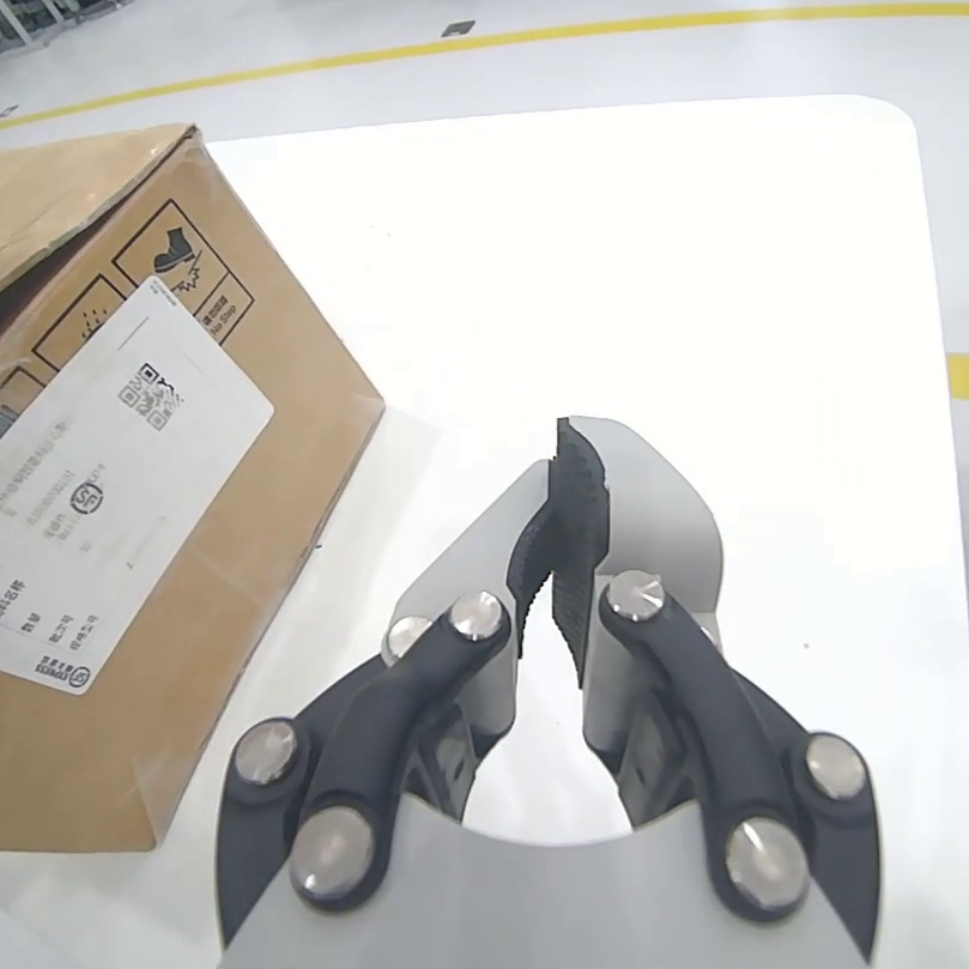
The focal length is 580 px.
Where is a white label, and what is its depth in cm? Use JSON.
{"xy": [59, 491], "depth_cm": 18.1}
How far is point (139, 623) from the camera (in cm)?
21.3
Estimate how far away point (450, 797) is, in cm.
8.3
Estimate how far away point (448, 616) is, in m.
0.09
